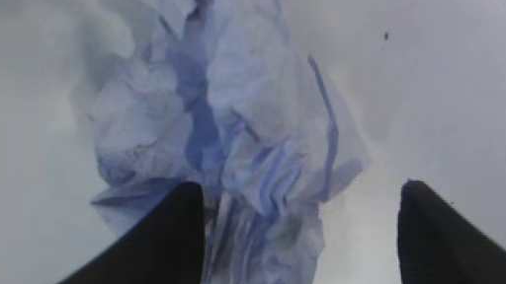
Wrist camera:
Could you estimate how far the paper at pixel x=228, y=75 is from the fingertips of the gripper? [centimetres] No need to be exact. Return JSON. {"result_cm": 4}
